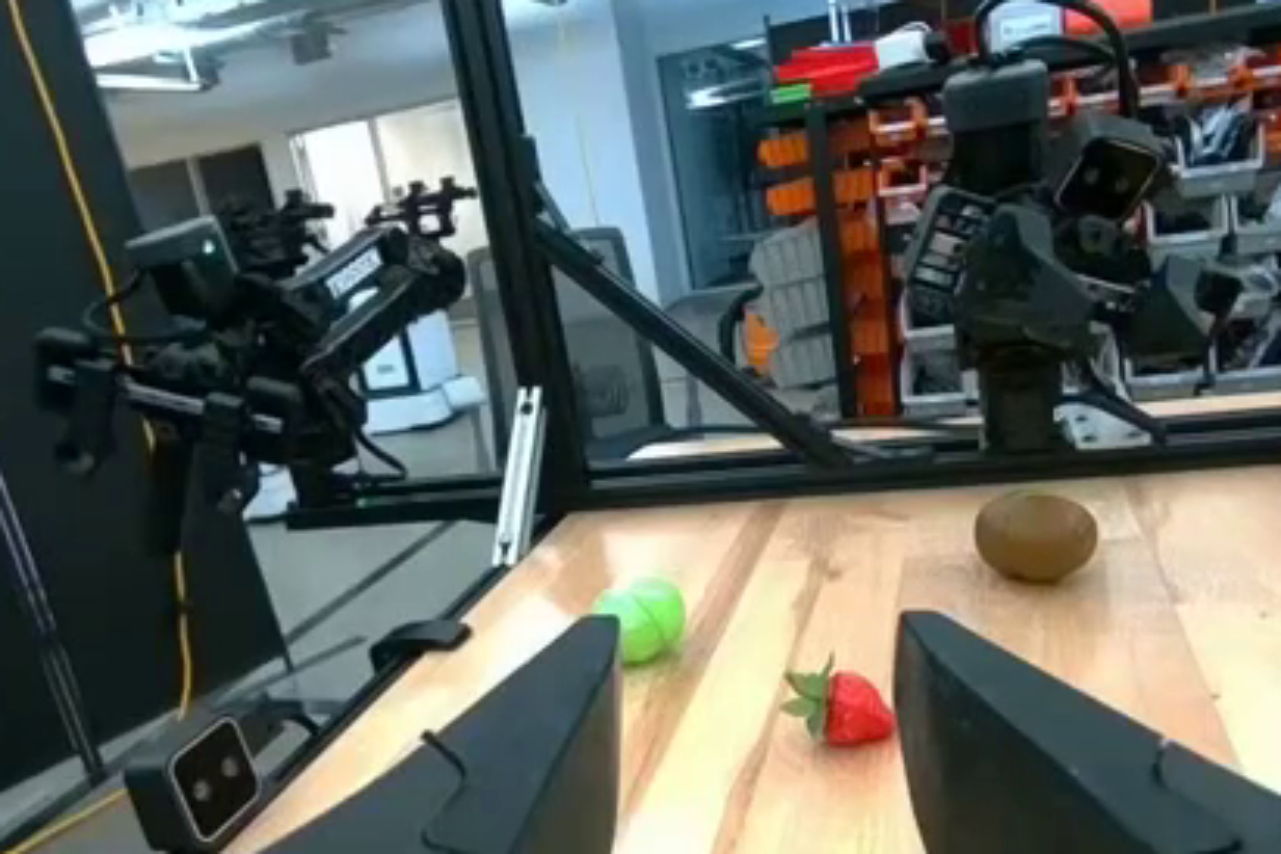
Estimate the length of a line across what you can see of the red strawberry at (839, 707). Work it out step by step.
Real size ≈ 4.2 cm
Edge pixels: (802, 674), (876, 740)
Size in the image = √((876 − 802)² + (740 − 674)²) = 99 px
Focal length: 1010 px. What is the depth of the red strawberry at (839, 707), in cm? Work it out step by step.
Distance from the camera = focal length × real size / size in the image = 1010 × 4.2 / 99 = 42.8 cm
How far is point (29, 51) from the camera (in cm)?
225.8
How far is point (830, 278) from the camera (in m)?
2.880
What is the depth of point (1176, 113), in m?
2.035
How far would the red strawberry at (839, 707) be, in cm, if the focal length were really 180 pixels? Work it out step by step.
Distance from the camera = focal length × real size / size in the image = 180 × 4.2 / 99 = 7.6 cm
